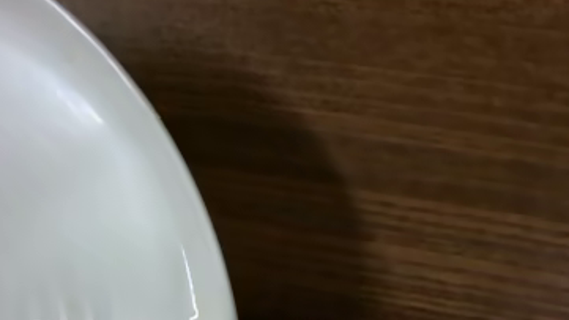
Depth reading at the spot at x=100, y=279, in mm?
118

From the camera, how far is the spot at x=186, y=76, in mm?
146

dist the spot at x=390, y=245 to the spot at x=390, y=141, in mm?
27

